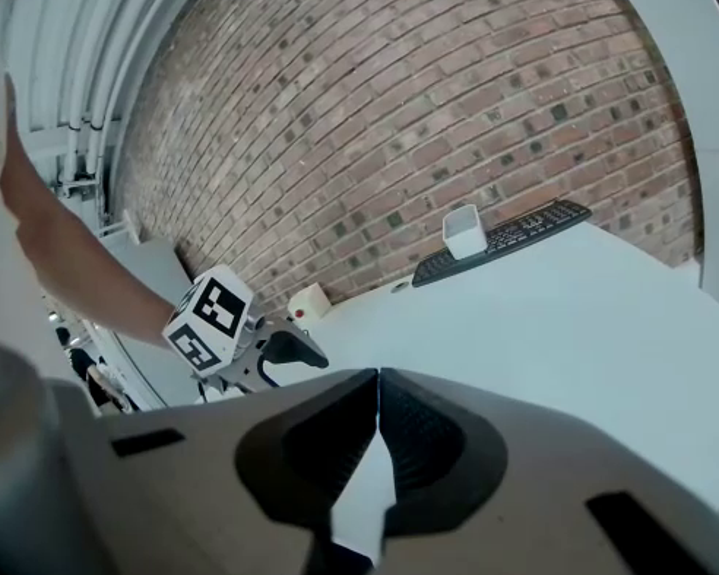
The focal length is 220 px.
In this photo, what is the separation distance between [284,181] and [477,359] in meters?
0.763

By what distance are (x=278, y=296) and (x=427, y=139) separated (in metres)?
0.846

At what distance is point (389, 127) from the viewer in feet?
1.670

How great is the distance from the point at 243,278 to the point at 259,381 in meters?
0.910

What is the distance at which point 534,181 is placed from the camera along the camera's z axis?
431 mm

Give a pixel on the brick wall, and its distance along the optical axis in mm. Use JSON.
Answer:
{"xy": [430, 88], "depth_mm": 421}

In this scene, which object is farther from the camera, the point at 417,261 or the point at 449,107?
the point at 417,261

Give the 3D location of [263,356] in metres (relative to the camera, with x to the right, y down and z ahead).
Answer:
(-0.118, 0.086, 0.263)

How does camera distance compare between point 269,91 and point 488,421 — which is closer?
point 488,421

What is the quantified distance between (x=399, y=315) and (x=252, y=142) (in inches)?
31.00

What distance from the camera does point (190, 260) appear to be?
3.819 ft

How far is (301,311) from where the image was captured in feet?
2.599

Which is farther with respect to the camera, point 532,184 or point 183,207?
point 183,207

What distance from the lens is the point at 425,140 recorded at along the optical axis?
49.3cm

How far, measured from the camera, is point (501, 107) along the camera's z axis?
1.240 ft

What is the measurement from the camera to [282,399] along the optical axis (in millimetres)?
72

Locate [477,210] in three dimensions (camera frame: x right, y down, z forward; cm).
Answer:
(31.8, -20.6, 52.7)

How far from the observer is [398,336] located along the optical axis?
1.336ft
